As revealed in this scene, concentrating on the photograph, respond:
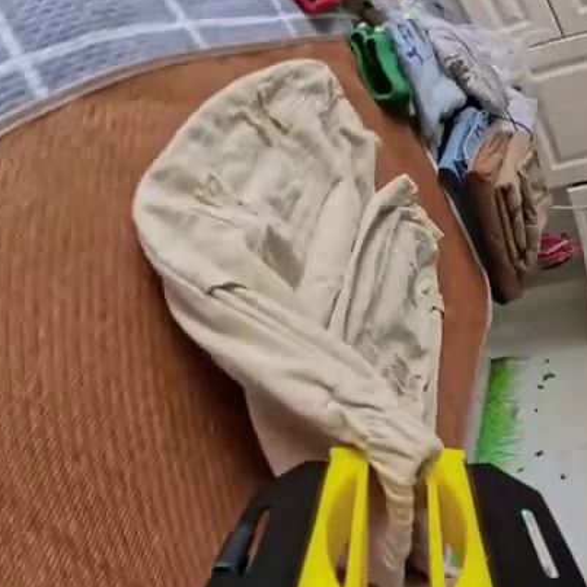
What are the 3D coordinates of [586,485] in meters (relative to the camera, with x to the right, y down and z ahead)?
(1.226, 0.738, 1.285)

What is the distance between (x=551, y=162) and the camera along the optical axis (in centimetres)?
148.4

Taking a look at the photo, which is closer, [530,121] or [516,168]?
[516,168]

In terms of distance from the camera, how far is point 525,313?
2.37 m

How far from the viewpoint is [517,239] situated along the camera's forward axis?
93.9 cm

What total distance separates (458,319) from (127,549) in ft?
2.49

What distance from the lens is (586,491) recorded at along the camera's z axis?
126.6cm

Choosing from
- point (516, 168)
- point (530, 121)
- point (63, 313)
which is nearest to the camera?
point (63, 313)

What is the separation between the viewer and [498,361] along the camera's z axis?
219.3 cm

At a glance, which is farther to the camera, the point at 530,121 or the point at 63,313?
the point at 530,121

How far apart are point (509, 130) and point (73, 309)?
1239 mm

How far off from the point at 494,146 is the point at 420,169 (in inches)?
12.30

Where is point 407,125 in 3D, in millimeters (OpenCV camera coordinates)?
(220, -375, 873)

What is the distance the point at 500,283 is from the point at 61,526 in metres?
1.07

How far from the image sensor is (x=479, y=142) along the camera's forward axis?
1.03 metres

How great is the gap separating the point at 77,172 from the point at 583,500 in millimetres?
1868

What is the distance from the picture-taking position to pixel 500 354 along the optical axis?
2.23m

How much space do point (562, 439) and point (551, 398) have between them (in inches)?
11.12

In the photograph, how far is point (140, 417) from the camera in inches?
11.52

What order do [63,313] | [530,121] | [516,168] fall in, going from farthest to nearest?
1. [530,121]
2. [516,168]
3. [63,313]

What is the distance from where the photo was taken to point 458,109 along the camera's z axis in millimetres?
1056

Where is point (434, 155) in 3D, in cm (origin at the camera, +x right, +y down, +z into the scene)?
(30.9, -34.4, 94.9)
